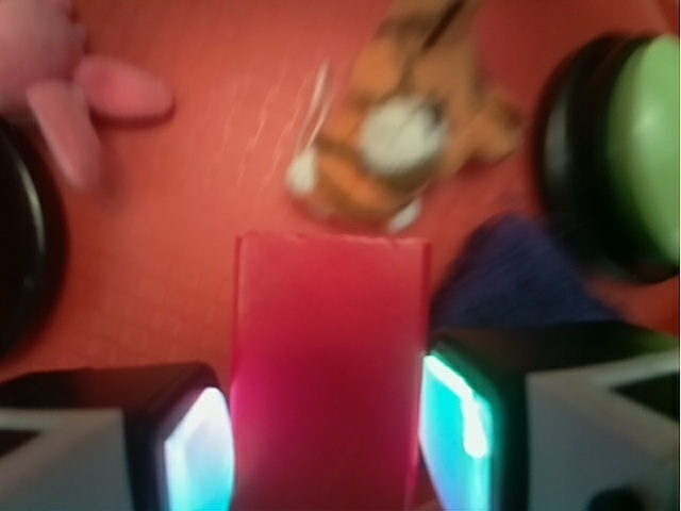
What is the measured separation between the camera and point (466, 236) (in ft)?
0.370

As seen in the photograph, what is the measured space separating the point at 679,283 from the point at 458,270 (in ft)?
0.324

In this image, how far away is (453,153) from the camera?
0.089 meters

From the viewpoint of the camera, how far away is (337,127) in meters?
0.084

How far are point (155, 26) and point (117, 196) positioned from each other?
2.13 inches

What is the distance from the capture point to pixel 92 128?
0.093m

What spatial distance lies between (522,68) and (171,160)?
0.118 meters

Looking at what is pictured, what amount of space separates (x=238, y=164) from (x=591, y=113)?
105mm

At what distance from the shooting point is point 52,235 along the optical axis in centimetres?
10.2

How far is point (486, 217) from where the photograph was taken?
11.3 centimetres

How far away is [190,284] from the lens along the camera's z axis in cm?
10.9

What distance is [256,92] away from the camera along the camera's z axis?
0.105 metres

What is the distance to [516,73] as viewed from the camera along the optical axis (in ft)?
0.364

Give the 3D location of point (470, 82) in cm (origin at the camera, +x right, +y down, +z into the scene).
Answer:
(3.7, -4.5, 8.6)

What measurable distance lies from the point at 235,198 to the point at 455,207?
70mm

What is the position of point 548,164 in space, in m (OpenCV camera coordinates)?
(0.071, -0.030, 0.107)

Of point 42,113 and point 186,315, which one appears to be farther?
point 186,315

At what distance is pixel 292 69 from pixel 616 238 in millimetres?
112

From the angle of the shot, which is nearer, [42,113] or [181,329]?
[42,113]

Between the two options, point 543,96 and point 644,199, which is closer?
point 644,199

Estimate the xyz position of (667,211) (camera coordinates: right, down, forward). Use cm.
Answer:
(9.3, -1.3, 8.5)
